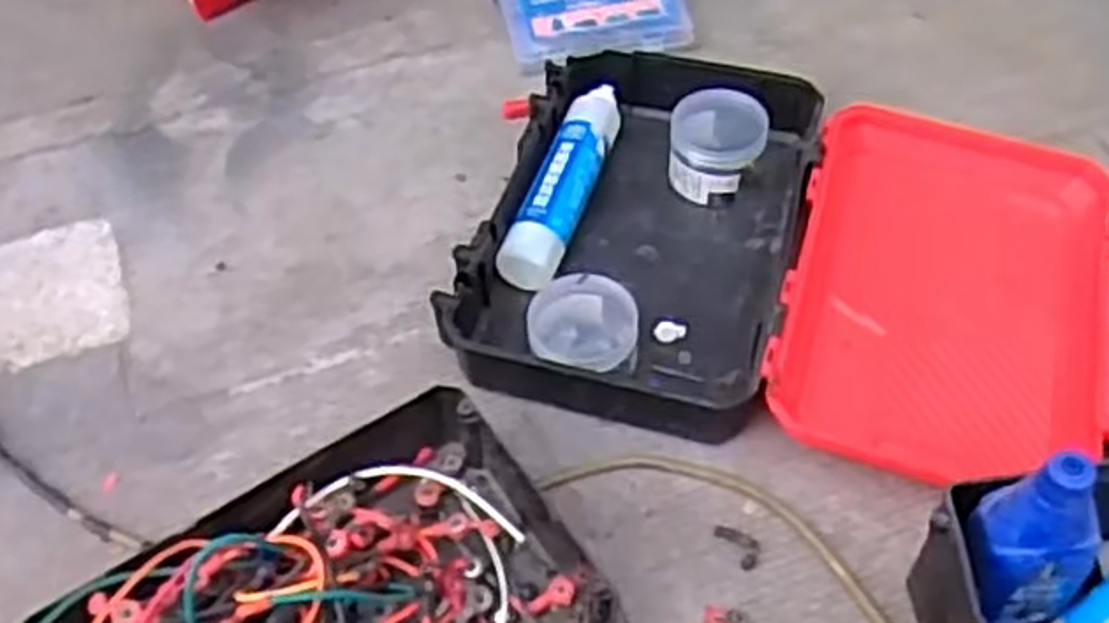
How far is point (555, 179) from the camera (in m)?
1.00
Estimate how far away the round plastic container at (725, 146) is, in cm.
104.4
